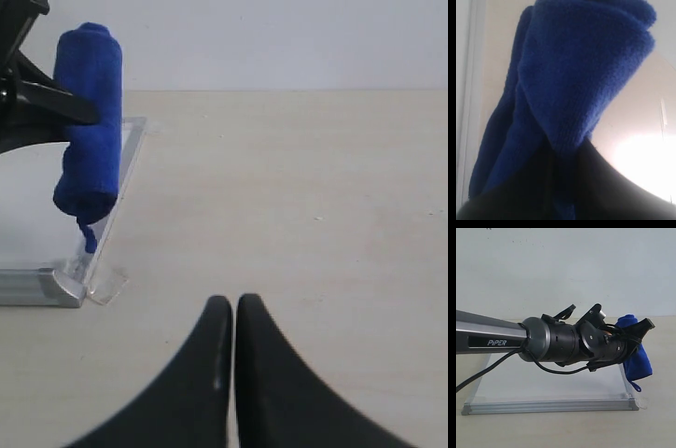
| depth reading for the blue cloth at x=97, y=158 (cm) | 31.5 |
| the blue cloth at x=97, y=158 sideways correction (cm; count right as positive) | -9.3 |
